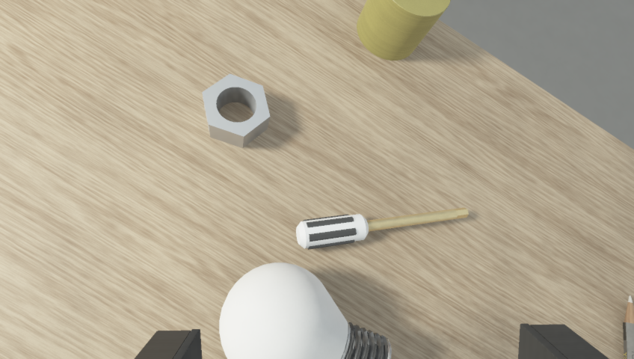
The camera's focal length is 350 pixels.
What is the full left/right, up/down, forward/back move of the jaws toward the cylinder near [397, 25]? Right by 45 mm, up by 133 mm, forward by 175 mm
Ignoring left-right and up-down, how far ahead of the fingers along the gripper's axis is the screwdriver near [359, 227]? 129 mm
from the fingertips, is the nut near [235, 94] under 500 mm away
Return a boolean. True
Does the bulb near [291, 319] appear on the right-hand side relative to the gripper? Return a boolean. False
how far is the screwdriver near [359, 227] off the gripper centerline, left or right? Right by 15 mm
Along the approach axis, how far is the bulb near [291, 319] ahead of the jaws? 62 mm
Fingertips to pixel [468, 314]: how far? 180 mm
